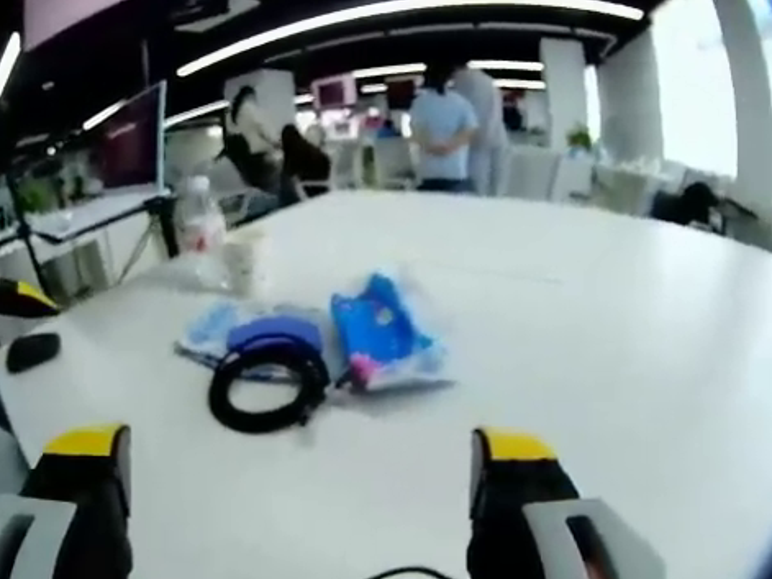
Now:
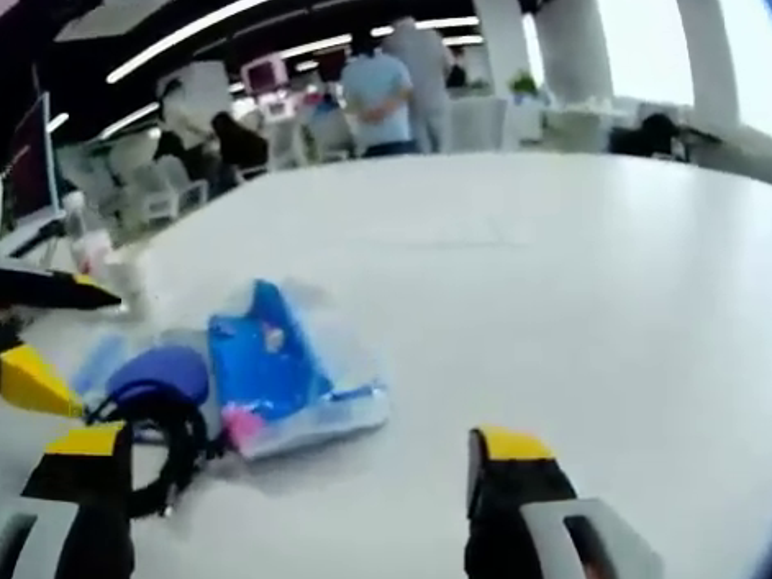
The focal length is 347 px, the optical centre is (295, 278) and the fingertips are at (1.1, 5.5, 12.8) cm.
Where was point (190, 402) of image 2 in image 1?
[315, 352]
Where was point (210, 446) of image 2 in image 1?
[335, 381]
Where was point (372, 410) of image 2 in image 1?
[449, 370]
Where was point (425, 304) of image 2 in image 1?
[484, 313]
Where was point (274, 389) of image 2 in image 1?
[386, 345]
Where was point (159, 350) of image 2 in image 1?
[274, 317]
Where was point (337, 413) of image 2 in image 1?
[432, 363]
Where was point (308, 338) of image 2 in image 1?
[413, 314]
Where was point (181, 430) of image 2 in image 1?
[308, 370]
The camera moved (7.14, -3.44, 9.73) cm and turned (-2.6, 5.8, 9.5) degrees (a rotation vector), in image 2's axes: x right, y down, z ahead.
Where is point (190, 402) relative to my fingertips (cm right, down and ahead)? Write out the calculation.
In image 1: (315, 352)
Lens distortion: too large to triangulate
Estimated depth: about 22.8 cm
Right of the camera: about -7.4 cm
Down from the camera: about 8.8 cm
From the fingertips = (right, down, depth) - fingertips = (-7.4, 8.8, 22.8) - (1.1, 5.5, 12.8) = (-8.5, 3.3, 10.0) cm
If I closed now, would that point be between the fingertips? no
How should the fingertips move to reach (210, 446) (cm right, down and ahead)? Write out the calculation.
In image 1: (335, 381)
Lens distortion: too large to triangulate
Estimated depth: about 19.0 cm
Right of the camera: about -5.2 cm
Down from the camera: about 10.3 cm
From the fingertips = (right, down, depth) - fingertips = (-5.2, 10.3, 19.0) - (1.1, 5.5, 12.8) = (-6.3, 4.8, 6.2) cm
If I closed now, would that point be between the fingertips? no
